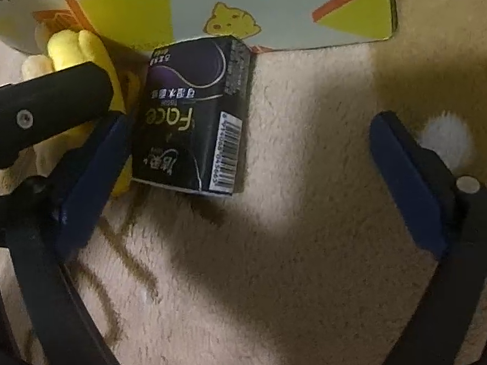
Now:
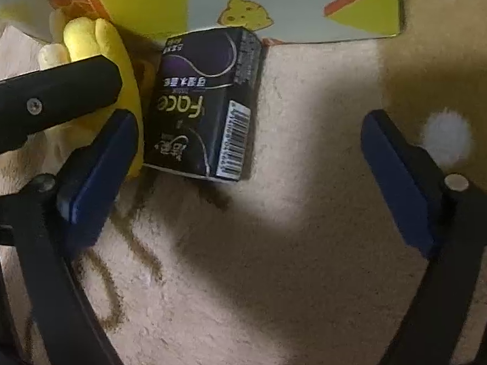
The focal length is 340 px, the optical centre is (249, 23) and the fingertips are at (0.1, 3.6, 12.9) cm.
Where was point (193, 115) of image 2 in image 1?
[183, 128]
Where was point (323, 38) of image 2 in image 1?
[314, 43]
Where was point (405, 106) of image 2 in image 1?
[401, 111]
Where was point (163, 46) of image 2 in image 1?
[150, 57]
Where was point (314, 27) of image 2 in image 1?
[303, 32]
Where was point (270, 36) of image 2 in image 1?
[258, 44]
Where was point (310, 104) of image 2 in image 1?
[303, 113]
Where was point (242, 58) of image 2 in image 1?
[232, 68]
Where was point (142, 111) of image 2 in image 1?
[129, 126]
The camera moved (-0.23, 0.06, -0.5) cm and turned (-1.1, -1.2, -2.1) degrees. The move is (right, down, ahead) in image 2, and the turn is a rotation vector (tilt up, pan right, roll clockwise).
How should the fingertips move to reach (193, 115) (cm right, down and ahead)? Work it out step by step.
In image 1: (183, 128)
Lens distortion: small
Without the rotation = (183, 128) rotated by (1.1, 1.2, 2.1) degrees = (187, 118)
Shift in x = 187 − 193 = -6 px, too small to triangulate
Estimated depth ≈ 13.1 cm
Right of the camera ≈ -2.2 cm
Down from the camera ≈ 3.7 cm
From the fingertips = (right, down, depth) − fingertips = (-2.2, 3.7, 13.1) − (0.1, 3.6, 12.9) = (-2.3, 0.1, 0.2) cm
If I closed now, would that point be between the fingertips? maybe
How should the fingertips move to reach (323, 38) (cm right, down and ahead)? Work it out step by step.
In image 1: (314, 43)
Lens distortion: small
Without the rotation = (314, 43) rotated by (1.1, 1.2, 2.1) degrees = (321, 39)
Shift in x = 321 − 323 = -2 px, too small to triangulate
Estimated depth ≈ 14.7 cm
Right of the camera = (x − centre x) × depth ÷ focal length = (323 − 249) × 14.7 ÷ 340 = 3.2 cm
Down from the camera = (y − centre y) × depth ÷ focal length = (38 − 23) × 14.7 ÷ 340 = 0.6 cm
From the fingertips = (right, down, depth) − fingertips = (3.2, 0.6, 14.7) − (0.1, 3.6, 12.9) = (3.1, -3.0, 1.8) cm
If I closed now, would that point be between the fingertips? no
